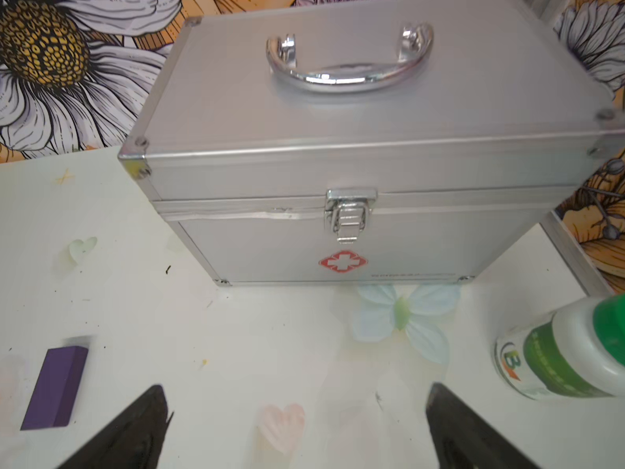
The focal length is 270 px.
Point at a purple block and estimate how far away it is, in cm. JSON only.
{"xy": [57, 387], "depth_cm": 23.4}
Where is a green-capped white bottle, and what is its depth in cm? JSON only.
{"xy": [595, 356], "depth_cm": 14.2}
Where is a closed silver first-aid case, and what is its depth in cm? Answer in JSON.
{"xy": [366, 151], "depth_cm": 14.2}
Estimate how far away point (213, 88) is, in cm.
17.3
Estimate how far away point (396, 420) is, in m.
0.211
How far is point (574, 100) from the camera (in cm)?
13.6
